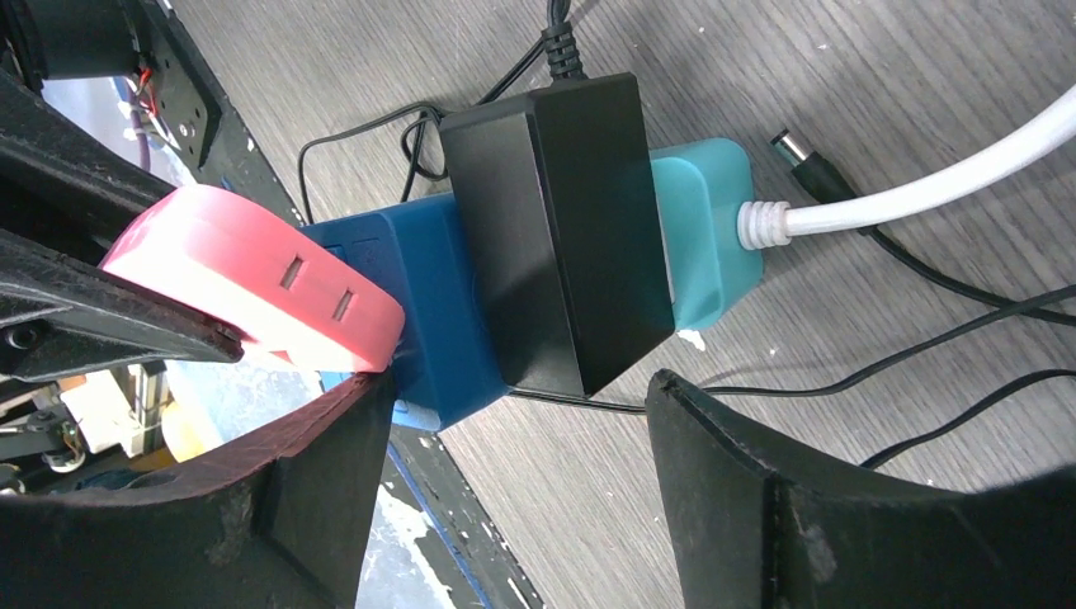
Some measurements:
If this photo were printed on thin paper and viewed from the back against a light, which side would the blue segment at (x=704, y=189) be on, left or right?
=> left
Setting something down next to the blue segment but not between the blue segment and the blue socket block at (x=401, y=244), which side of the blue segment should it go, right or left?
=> right
